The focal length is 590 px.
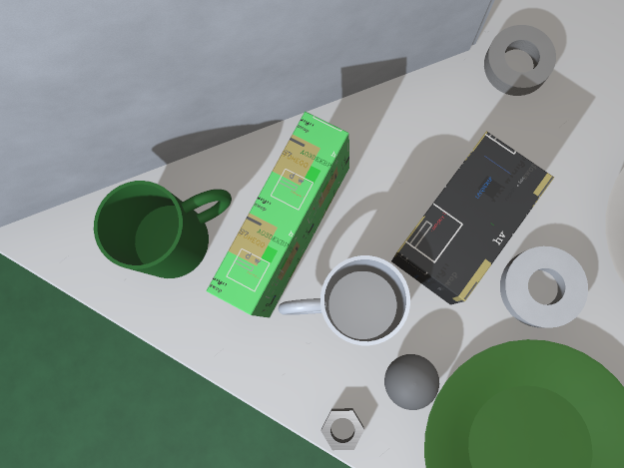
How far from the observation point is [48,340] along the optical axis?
4.814 ft

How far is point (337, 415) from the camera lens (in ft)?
1.635

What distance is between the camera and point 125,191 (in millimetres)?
479

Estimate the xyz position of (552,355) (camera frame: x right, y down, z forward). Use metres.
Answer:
(0.205, 0.104, 0.495)

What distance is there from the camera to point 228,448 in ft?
4.585

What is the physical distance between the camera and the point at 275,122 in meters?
0.559

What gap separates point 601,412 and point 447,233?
0.682ft

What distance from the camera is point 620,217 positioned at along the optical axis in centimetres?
51.2

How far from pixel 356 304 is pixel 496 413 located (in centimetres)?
15.3

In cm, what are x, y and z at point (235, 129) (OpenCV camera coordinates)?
(-7.0, -9.6, 54.0)

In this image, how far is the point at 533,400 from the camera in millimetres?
502

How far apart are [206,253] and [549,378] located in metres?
0.325

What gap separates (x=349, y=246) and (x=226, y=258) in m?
0.140

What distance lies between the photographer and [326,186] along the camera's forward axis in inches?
18.67

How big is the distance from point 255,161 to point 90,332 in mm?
1079

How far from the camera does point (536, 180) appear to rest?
466mm

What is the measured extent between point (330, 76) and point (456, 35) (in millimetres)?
119

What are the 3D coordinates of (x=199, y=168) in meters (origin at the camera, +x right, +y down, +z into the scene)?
(-0.107, -0.062, 0.559)
